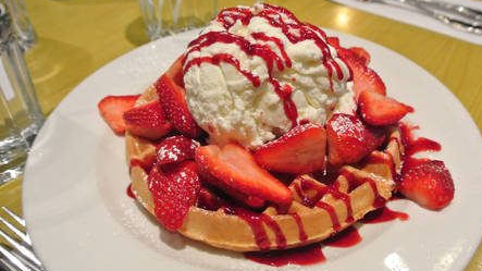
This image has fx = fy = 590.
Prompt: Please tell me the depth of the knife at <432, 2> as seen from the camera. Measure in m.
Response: 0.600

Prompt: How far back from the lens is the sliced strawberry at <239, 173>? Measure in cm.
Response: 33.3

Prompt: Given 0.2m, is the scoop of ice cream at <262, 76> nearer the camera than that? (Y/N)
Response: N

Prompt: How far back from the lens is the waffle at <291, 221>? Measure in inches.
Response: 13.0

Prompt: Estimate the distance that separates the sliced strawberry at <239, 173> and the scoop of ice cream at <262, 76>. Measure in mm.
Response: 58

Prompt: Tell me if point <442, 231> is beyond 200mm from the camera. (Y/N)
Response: Y

